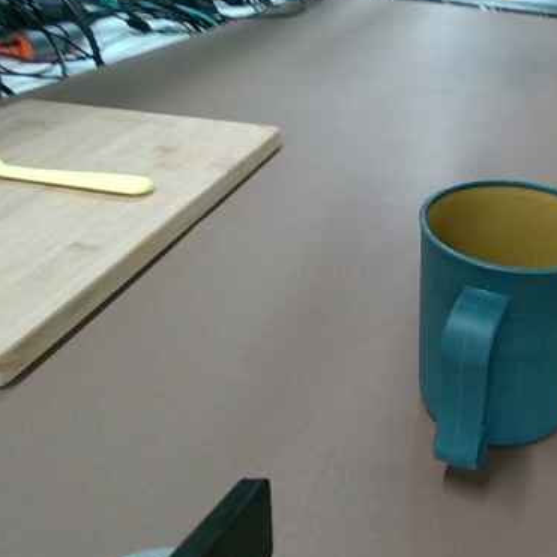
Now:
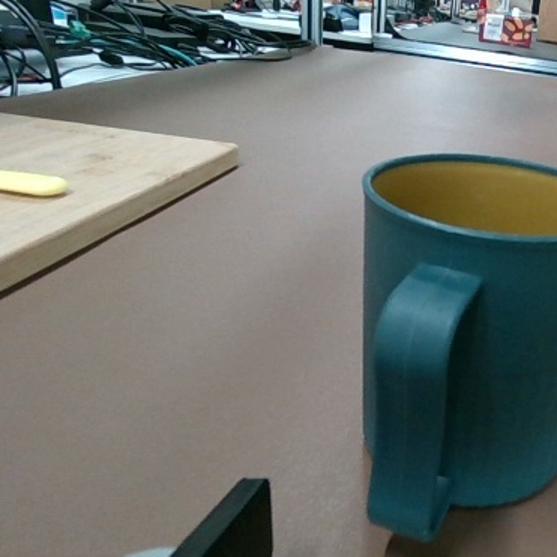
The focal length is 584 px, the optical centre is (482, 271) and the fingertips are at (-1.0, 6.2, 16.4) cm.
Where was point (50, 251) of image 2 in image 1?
[153, 247]
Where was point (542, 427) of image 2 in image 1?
[552, 390]
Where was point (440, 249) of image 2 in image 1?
[480, 278]
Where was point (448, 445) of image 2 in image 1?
[486, 406]
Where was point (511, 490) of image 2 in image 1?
[530, 433]
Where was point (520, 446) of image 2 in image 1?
[536, 404]
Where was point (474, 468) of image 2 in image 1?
[504, 419]
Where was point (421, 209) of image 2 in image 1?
[464, 242]
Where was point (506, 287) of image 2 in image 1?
[526, 303]
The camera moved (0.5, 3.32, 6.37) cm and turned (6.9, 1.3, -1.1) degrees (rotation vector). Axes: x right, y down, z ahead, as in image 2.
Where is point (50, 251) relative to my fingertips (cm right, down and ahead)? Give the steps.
Same point in image 1: (153, 247)
Lens distortion: small
With the camera's turn undone = (153, 247) rotated by (-6.9, -1.3, 1.1) degrees = (135, 311)
Disparity in x = 135 - 50 = 85 px
Pixels from centre = 135 - 482 = -347 px
Depth = (focal length * move right - pixels from centre * move ahead) / disparity = (584 * 0.5 - (-347) * 6.37) / 85 = (292 - (-2210.39)) / 85 = 2502.39 / 85 = 29.4 cm
Right of the camera ~ -22.0 cm
Down from the camera ~ -1.0 cm
Offset = (right, down, depth) - fingertips = (-22.0, -1.0, 29.4) - (-1.0, 6.2, 16.4) = (-21.0, -7.2, 13.0) cm
Between the fingers? no
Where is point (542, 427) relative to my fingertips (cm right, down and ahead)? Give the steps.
Same point in image 1: (552, 390)
Lens distortion: small
With the camera's turn undone = (552, 390) rotated by (-6.9, -1.3, 1.1) degrees = (538, 466)
Disparity in y = 466 - 427 = 39 px
Pixels from centre = 466 - 271 = 195 px
Depth = (focal length * move down - pixels from centre * move ahead) / disparity = (584 * 3.32 - 195 * 6.37) / 39 = (1938.88 - 1242.15) / 39 = 696.73 / 39 = 17.9 cm
Right of the camera = (x - centre x) * depth / focal length = (542 - 482) * 17.9 / 584 = 1.8 cm
Down from the camera = (y - centre y) * depth / focal length = (427 - 271) * 17.9 / 584 = 4.8 cm
Offset = (right, down, depth) - fingertips = (1.8, 4.8, 17.9) - (-1.0, 6.2, 16.4) = (2.8, -1.4, 1.5) cm
Between the fingers? no
